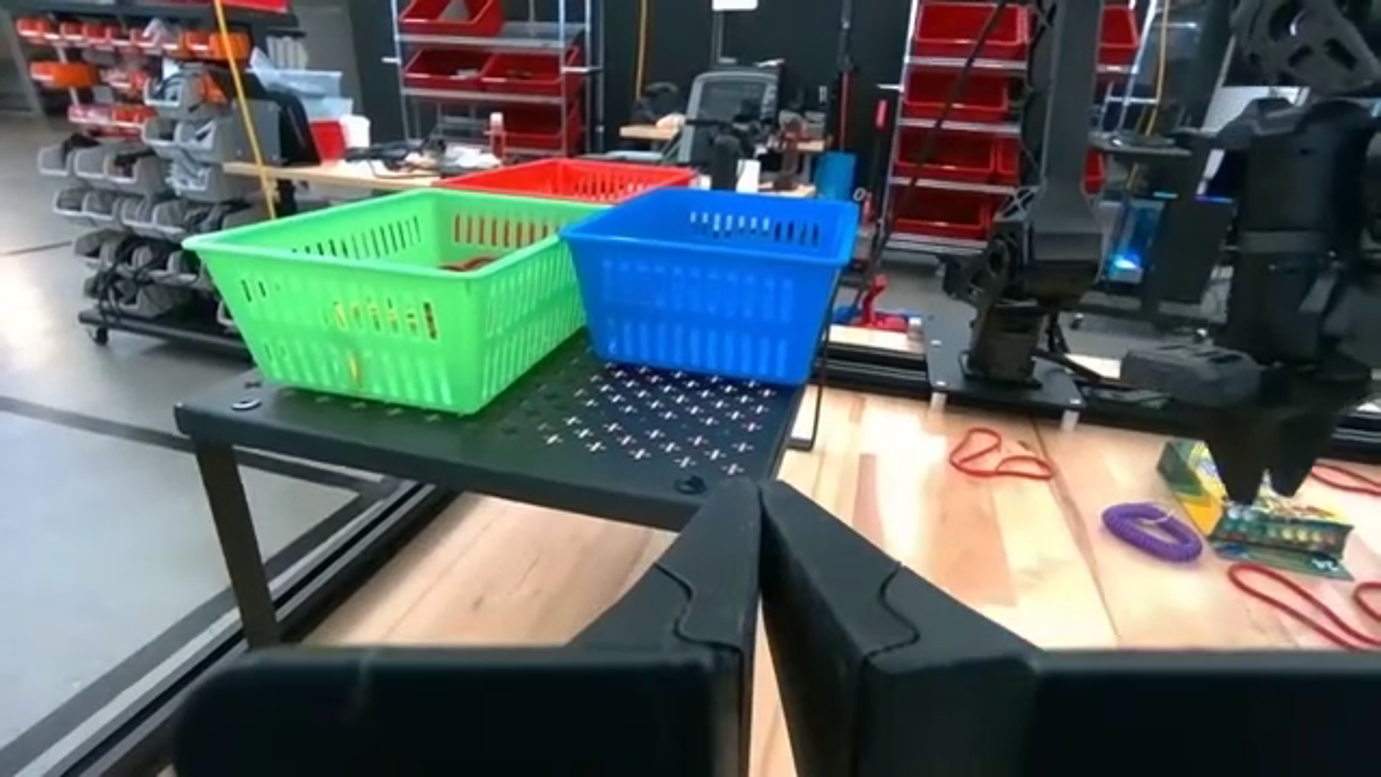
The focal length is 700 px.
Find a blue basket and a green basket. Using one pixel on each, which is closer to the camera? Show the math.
Blue basket: pixel (706, 266), depth: about 26.1 cm
Green basket: pixel (367, 324), depth: about 23.4 cm
Comparison: 23.4 < 26.1
Closer to the camera: green basket
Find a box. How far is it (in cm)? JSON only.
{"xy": [1282, 525], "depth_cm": 42.6}
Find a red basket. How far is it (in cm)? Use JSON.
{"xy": [596, 175], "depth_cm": 50.3}
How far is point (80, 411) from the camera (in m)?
2.233
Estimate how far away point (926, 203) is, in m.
4.190
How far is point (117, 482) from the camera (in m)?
1.908
